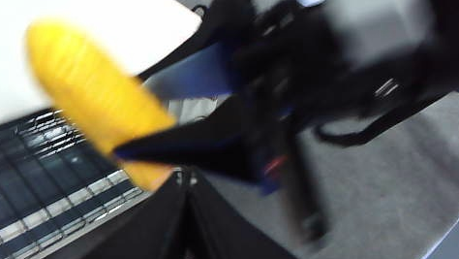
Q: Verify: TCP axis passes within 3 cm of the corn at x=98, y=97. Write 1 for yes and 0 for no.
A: 0
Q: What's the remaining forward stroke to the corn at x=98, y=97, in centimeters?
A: It's 10.8 cm.
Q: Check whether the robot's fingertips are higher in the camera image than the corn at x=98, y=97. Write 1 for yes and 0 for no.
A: 0.
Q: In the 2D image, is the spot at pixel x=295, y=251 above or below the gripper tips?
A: In the 2D image, the spot at pixel x=295, y=251 is below the gripper tips.
